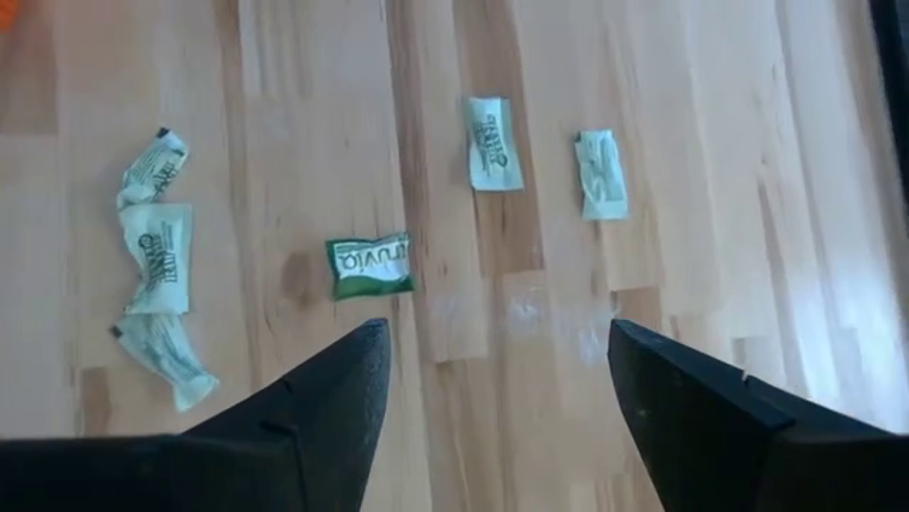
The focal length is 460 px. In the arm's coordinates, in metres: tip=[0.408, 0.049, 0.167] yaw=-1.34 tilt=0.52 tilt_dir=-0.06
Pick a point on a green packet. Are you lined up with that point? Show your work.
Green packet: at (369, 266)
Spot straight below the gripper: (430, 327)
Gap right in the image ≈ -0.037 m
Gap up in the image ≈ 0.035 m
Image right, in the arm's axes = (cos(yaw), sin(yaw)) = (cos(-1.34), sin(-1.34)) = (0.229, -0.973)
Image up, in the arm's axes = (-sin(yaw), cos(yaw)) = (0.973, 0.229)
Move = gap right · image right + gap up · image up = -0.037 · (0.229, -0.973) + 0.035 · (0.973, 0.229) = (0.026, 0.044) m
Target = tip + move = (0.408, 0.049) + (0.026, 0.044) = (0.434, 0.093) m
Length of the move = √(0.026² + 0.044²) = 0.051 m
Lined up (within 0.02 m)? 0.051 ≥ 0.02, so no
